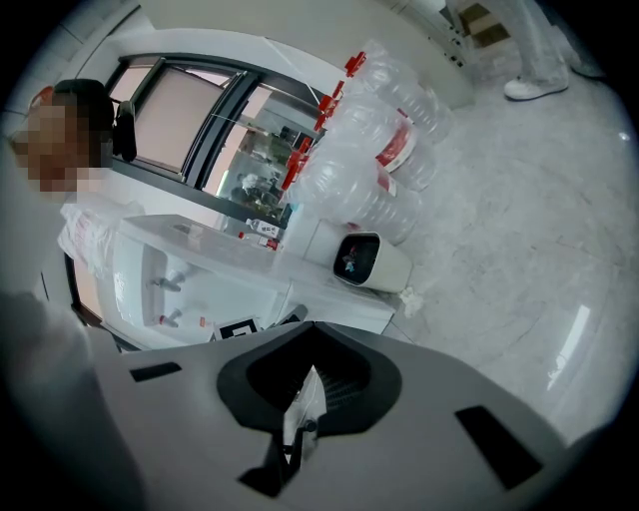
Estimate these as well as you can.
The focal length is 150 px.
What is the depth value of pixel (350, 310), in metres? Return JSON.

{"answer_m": 0.407}

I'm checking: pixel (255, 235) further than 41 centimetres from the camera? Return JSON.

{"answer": true}

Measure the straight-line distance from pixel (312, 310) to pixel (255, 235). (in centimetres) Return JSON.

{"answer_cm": 51.0}

